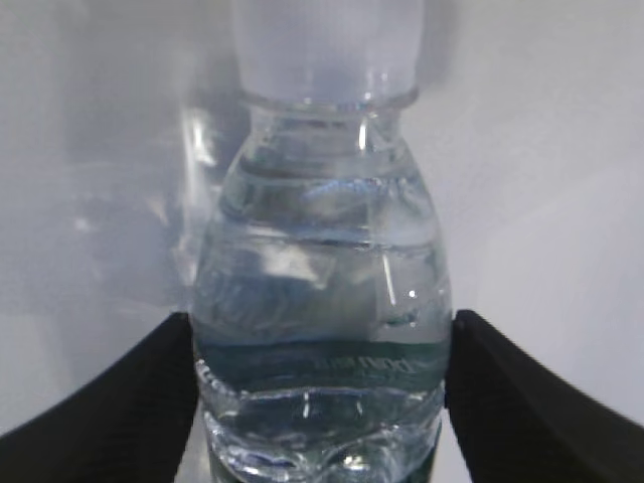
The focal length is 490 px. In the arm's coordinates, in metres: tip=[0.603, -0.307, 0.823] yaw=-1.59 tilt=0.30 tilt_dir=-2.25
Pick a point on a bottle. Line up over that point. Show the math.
Bottle: pixel (314, 205)
Going straight down, the gripper lands at: (302, 276)
Error right in the image ~ 0.005 m
Error up in the image ~ 0.018 m
Image right, in the arm's axes = (cos(yaw), sin(yaw)) = (cos(-1.59), sin(-1.59)) = (-0.019, -1.000)
Image up, in the arm's axes = (-sin(yaw), cos(yaw)) = (1.000, -0.019)
Move = error right * image right + error up * image up = 0.005 * (-0.019, -1.000) + 0.018 * (1.000, -0.019) = (0.018, -0.005) m
New position = tip + move = (0.603, -0.307) + (0.018, -0.005) = (0.621, -0.312) m
Distance to move = sqrt(0.018**2 + (-0.005)**2) = 0.019 m
Lined up to begin with (within 0.02 m)? 0.019 < 0.02, so yes
